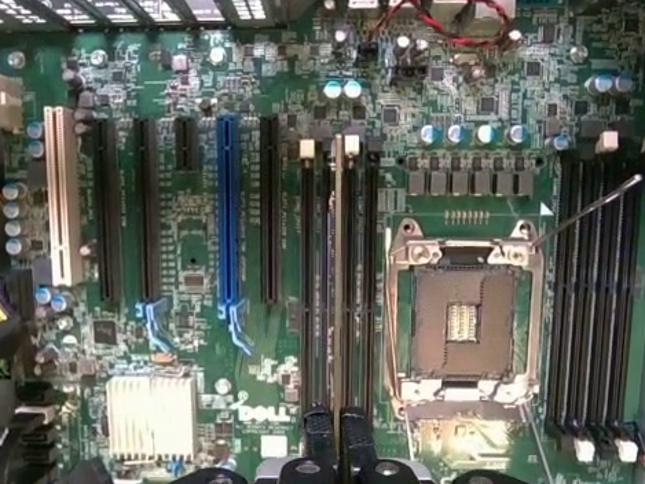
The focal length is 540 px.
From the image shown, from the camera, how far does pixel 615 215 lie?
0.873ft

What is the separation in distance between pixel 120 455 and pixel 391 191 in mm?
193

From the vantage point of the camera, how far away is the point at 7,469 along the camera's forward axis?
9.29 inches

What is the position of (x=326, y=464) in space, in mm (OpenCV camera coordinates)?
(1, 46, 109)

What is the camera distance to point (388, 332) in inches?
10.68

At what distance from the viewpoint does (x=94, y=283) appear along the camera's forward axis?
0.884ft

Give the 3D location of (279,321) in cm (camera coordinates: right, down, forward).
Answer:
(-2.2, 4.0, 27.2)

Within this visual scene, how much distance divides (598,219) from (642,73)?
0.070m

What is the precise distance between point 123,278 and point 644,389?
0.266m

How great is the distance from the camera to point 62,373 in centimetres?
27.3

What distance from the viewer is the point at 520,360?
0.274 meters

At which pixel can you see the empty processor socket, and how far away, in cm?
(458, 318), 27.2 cm

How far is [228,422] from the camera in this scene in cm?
27.6

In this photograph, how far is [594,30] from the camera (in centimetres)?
26.3

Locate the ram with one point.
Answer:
[339,271]

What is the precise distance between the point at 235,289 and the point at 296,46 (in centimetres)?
12.1
